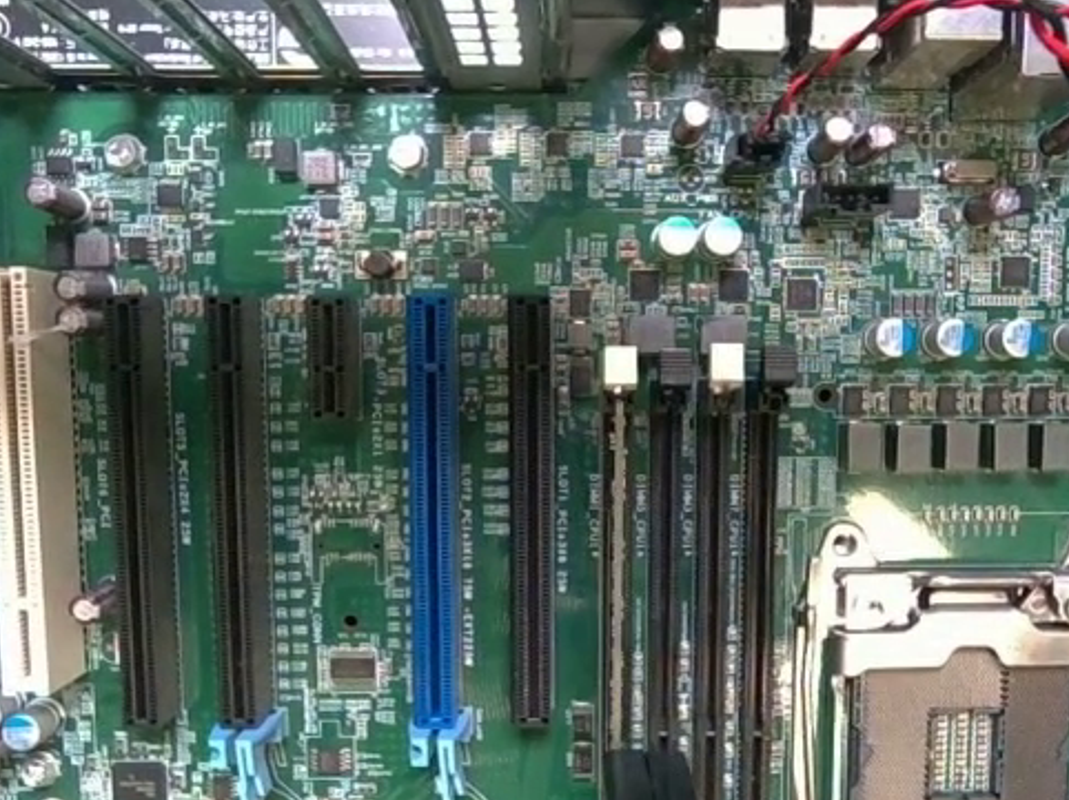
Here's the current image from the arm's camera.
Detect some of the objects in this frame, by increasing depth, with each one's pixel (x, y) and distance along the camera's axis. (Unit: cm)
cylindrical capacitor: [693, 120], 17.2 cm
cylindrical capacitor: [832, 138], 17.3 cm
cylindrical capacitor: [870, 145], 17.4 cm
cylindrical capacitor: [63, 202], 17.5 cm
cylindrical capacitor: [999, 204], 17.6 cm
black PCIe slot: [528, 318], 17.6 cm
black PCIe slot: [138, 395], 17.7 cm
cylindrical capacitor: [675, 238], 17.7 cm
black PCIe slot: [240, 504], 18.0 cm
cylindrical capacitor: [41, 719], 18.5 cm

